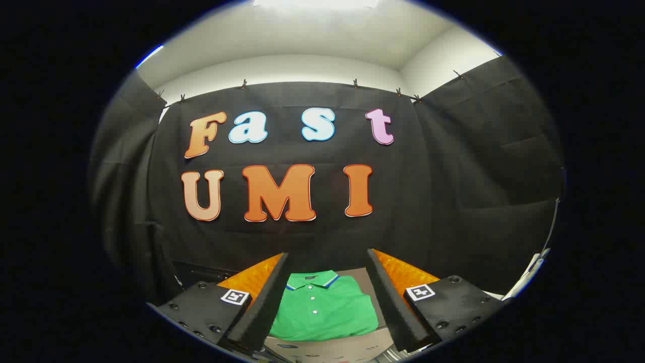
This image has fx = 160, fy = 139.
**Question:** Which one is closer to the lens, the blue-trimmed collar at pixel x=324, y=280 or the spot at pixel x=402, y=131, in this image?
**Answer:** The blue-trimmed collar at pixel x=324, y=280

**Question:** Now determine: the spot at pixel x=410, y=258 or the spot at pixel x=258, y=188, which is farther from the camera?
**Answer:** The spot at pixel x=410, y=258

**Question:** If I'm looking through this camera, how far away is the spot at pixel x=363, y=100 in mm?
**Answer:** 1130 mm

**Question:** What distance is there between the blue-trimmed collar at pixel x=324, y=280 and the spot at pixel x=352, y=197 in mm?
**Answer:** 661 mm

